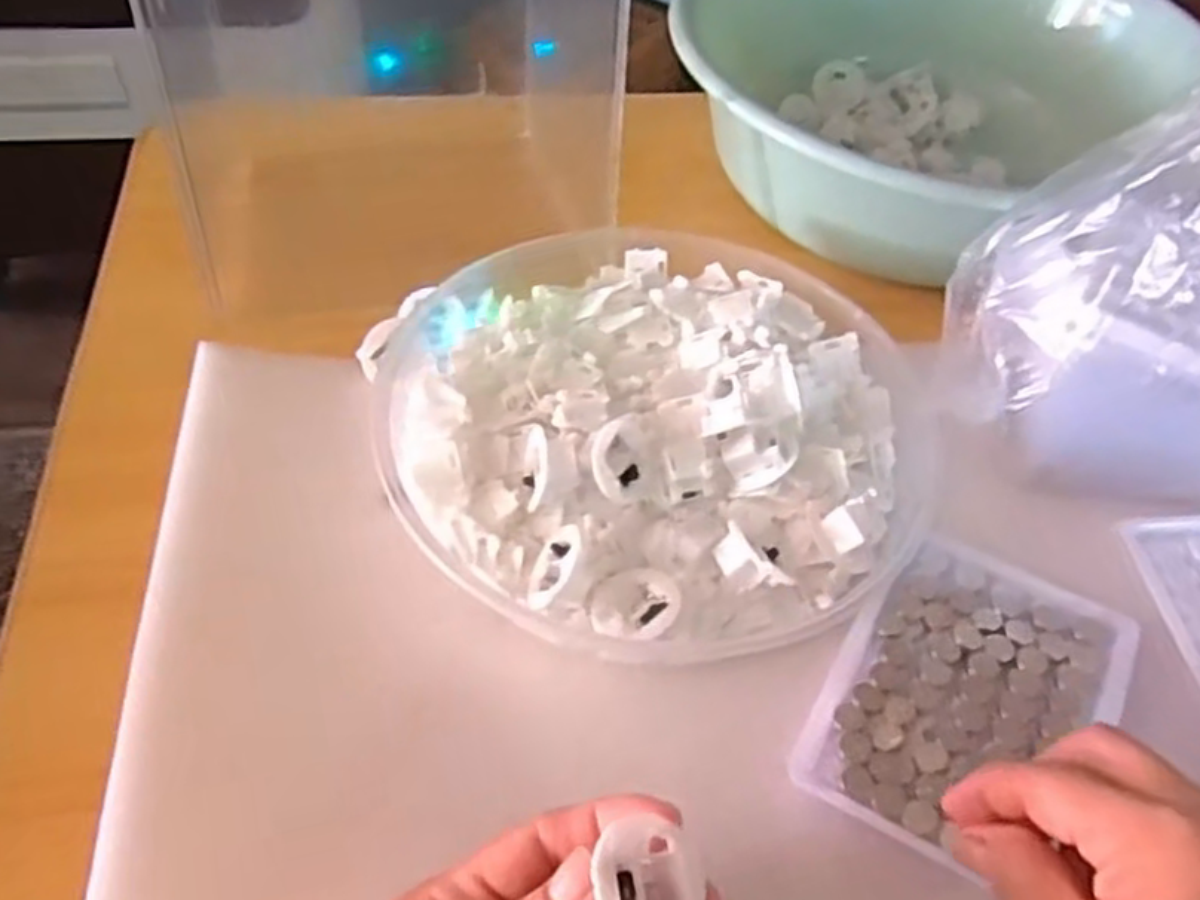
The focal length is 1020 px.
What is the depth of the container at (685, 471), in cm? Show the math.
Edges: (373, 452), (941, 452)
Real span: about 23.9 cm
Span in the image = 941 - 373 = 568 px
Depth = focal length * real span / span in the image = 1020 * 23.9 / 568 = 42.9 cm
